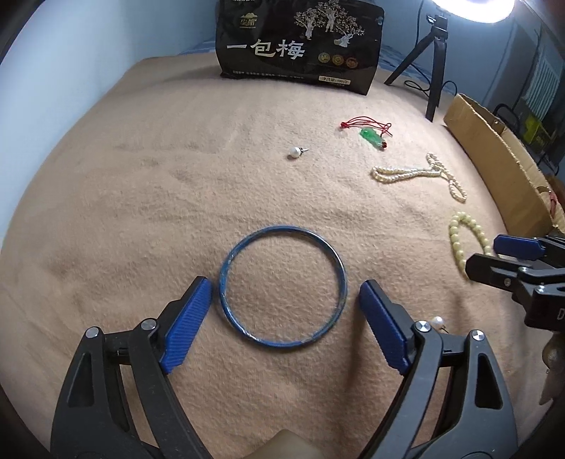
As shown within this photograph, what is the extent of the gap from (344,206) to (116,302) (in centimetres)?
16.2

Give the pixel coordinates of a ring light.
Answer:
(473, 7)

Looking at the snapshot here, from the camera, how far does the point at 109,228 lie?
0.395 feet

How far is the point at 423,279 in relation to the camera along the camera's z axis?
0.117 meters

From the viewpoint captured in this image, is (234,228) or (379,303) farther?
(234,228)

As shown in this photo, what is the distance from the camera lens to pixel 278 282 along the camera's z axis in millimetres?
114

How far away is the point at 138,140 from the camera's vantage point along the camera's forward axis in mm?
175

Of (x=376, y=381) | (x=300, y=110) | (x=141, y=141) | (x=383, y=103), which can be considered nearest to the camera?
(x=376, y=381)

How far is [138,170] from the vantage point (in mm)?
152

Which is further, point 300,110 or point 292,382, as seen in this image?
point 300,110

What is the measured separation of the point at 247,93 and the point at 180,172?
0.150 m

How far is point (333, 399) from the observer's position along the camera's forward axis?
81 millimetres

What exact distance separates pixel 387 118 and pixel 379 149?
0.086 metres

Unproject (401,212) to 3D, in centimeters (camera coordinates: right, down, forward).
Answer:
(8.8, -0.8, 14.6)

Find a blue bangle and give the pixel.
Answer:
(283,286)

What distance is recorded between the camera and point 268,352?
0.307 ft

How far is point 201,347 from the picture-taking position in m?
0.091

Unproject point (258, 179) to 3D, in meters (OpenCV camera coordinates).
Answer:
(-0.018, -0.031, 0.153)

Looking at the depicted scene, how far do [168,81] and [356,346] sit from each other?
40.8cm
